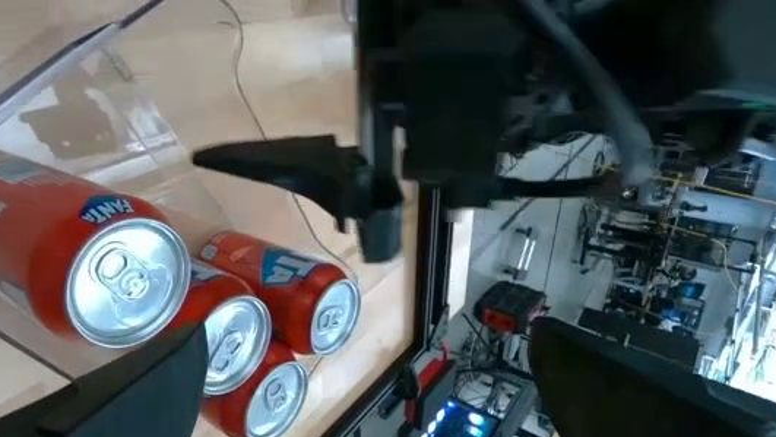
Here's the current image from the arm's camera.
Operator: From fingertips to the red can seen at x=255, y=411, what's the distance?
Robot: 20 centimeters
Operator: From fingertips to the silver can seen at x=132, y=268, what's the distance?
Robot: 13 centimeters
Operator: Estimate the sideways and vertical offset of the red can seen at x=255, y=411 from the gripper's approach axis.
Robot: 5 centimeters left, then 13 centimeters down
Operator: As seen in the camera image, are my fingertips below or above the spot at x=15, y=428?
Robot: above
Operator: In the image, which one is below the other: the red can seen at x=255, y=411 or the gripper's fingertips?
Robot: the red can seen at x=255, y=411
